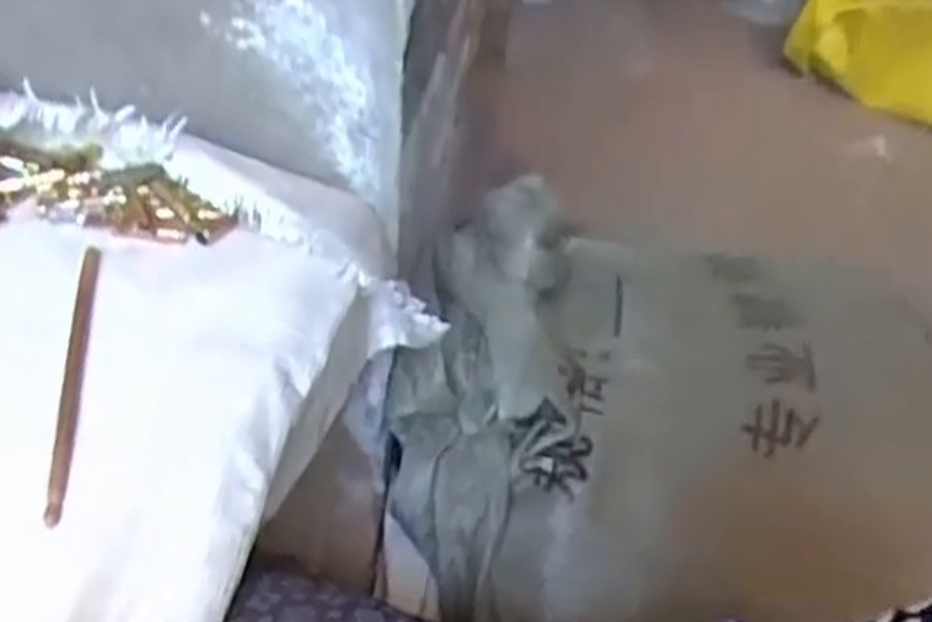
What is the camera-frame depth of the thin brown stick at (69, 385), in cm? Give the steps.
Edges: (92, 246), (51, 527)
True size across the view ≈ 12.6 cm
Size in pixels = sqrt((92 - 51)^2 + (527 - 246)^2) = 284 px
Focal length ≈ 1100 px
Depth = focal length * true size / size in pixels = 1100 * 12.6 / 284 = 48.8 cm
